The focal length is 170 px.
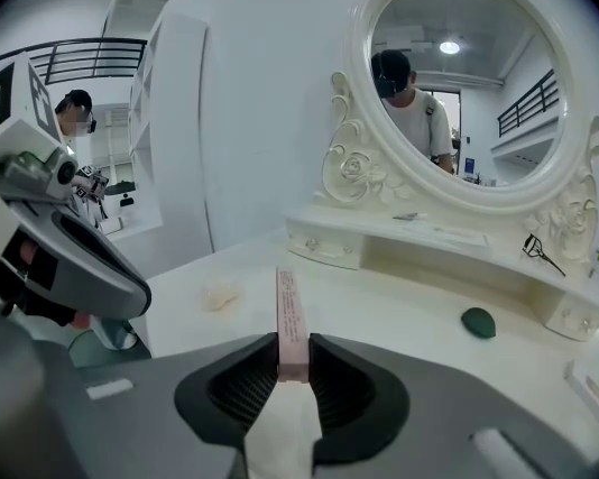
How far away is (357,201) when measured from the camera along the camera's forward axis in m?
0.373

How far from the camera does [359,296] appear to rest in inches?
9.34

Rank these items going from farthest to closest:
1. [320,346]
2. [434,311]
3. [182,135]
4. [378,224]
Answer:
1. [182,135]
2. [378,224]
3. [434,311]
4. [320,346]

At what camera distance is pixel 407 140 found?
27.3cm

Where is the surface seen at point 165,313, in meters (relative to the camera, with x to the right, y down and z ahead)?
(-0.190, 0.102, 0.189)

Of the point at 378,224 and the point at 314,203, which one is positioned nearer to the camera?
the point at 378,224

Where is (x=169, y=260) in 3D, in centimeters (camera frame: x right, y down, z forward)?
(-67.2, 10.3, 74.9)

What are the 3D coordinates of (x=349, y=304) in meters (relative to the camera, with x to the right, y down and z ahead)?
(0.070, 0.091, 0.222)

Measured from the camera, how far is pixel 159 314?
186mm

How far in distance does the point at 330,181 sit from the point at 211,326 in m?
0.376

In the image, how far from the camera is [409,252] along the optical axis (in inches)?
12.88

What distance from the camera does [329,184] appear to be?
1.309 feet

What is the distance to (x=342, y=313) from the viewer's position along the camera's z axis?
0.674ft

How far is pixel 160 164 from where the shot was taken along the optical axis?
62.7 cm

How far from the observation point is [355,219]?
1.018 ft

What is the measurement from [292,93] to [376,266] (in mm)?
525

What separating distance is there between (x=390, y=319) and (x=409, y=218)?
0.710ft

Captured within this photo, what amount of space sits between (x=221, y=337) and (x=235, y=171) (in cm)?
65.2

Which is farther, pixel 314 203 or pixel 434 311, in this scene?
pixel 314 203

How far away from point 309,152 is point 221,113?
50.6 centimetres

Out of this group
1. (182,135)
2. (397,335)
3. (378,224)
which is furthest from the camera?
(182,135)

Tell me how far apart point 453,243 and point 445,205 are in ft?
0.376
